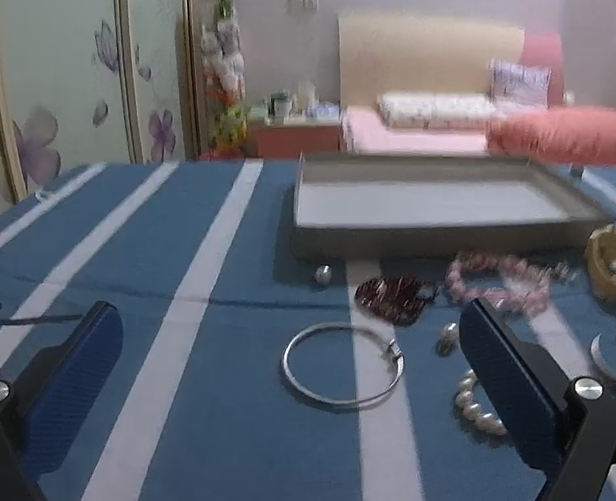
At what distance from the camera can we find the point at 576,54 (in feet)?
6.699

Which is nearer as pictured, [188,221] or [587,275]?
[587,275]

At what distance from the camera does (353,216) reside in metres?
0.389

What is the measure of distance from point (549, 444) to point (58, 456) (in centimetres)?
9.9

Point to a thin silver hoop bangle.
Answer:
(343, 373)

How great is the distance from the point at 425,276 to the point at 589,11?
2.885 m

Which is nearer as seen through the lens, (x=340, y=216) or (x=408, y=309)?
(x=408, y=309)

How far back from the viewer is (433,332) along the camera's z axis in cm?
24.3

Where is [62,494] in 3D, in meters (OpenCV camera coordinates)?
(-0.108, 0.117, 0.135)

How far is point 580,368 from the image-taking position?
0.651ft

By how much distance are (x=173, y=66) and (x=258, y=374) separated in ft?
6.839

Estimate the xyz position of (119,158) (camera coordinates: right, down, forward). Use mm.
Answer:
(-748, -347, 1455)

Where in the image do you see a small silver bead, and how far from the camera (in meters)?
(323, 276), 0.296 meters

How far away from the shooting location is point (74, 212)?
1.324 ft

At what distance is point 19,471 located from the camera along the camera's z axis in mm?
46

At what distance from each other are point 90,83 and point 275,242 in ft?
4.045

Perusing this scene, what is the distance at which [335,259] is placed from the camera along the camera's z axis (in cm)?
32.2

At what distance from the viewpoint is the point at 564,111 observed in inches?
50.56

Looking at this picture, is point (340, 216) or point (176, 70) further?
point (176, 70)
